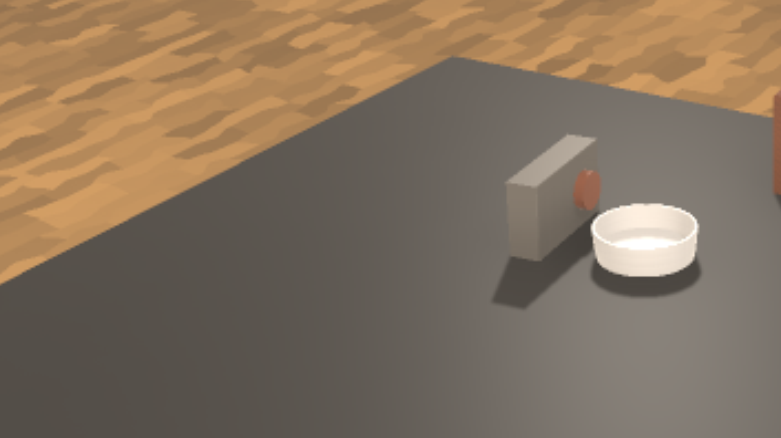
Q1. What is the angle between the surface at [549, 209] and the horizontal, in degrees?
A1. 90

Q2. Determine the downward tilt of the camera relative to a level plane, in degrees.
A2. 24

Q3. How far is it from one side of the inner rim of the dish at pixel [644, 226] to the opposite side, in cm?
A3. 6.1

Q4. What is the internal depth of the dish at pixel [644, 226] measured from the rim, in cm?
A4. 1.5

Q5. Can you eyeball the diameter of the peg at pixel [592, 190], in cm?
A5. 2.5

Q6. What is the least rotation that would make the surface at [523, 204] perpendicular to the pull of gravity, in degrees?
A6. 90

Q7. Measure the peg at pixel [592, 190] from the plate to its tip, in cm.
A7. 0.7

